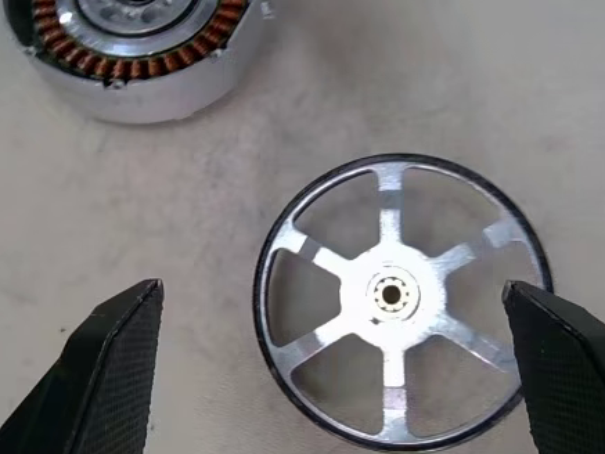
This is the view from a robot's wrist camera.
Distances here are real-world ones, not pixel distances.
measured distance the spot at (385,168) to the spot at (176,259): 2.9 in
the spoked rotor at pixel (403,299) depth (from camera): 6.4 in
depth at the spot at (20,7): 7.4 in
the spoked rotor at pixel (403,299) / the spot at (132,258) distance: 3.5 in
